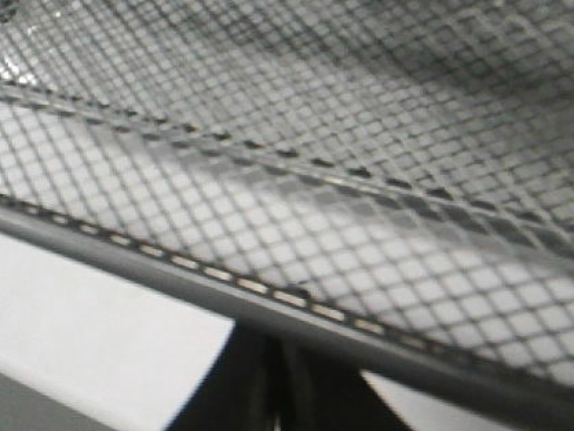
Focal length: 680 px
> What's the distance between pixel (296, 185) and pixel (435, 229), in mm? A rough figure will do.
~44 mm.
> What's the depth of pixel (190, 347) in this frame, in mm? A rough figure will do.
~212 mm.
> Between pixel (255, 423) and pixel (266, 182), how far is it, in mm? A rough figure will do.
~132 mm.
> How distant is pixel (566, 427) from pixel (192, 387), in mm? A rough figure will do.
~141 mm.
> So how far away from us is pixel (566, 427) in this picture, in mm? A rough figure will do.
~88 mm.
